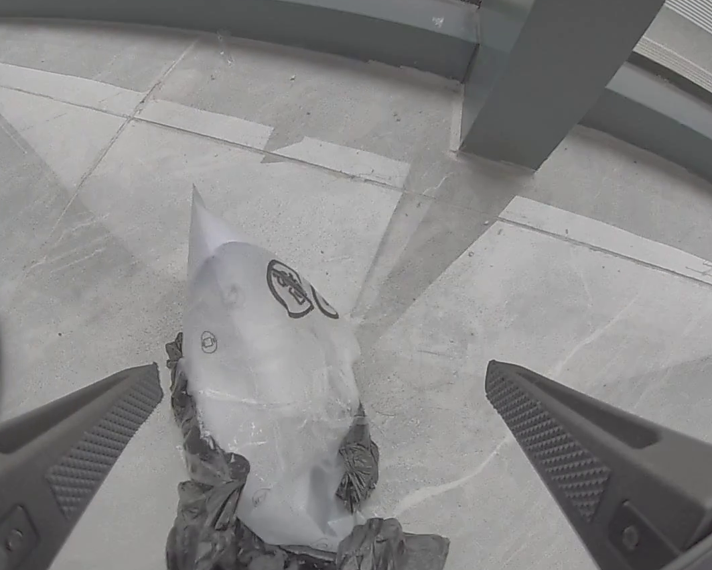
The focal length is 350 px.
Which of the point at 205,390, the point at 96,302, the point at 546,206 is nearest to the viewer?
the point at 205,390

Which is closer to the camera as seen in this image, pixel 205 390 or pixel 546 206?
pixel 205 390

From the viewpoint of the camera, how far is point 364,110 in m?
0.255

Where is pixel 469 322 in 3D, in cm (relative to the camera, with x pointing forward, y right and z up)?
(21.5, 6.9, -2.4)

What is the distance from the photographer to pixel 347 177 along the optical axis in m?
0.235

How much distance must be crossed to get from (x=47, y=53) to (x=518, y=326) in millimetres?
523

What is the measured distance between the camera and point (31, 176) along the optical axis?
0.203 metres

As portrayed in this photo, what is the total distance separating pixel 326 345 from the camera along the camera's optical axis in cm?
14.0

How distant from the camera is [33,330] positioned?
176 mm

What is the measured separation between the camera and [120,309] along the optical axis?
18.9cm

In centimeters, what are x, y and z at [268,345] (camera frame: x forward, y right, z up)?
(12.0, -2.9, -2.2)

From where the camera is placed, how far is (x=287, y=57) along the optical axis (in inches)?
10.48

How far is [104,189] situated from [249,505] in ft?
0.740

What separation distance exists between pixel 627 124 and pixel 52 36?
0.642 meters

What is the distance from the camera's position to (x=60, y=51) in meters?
0.244

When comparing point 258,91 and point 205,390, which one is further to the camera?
point 258,91

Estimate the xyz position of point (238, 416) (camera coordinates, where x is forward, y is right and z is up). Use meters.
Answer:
(0.116, -0.039, -0.046)

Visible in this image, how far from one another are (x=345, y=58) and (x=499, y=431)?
1.021 ft

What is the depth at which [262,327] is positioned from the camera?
0.120m

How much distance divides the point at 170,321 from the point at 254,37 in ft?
0.881

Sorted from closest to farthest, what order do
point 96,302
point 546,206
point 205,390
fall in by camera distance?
point 205,390 < point 96,302 < point 546,206

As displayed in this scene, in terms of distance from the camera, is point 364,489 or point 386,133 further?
point 386,133

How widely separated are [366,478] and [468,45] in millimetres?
298
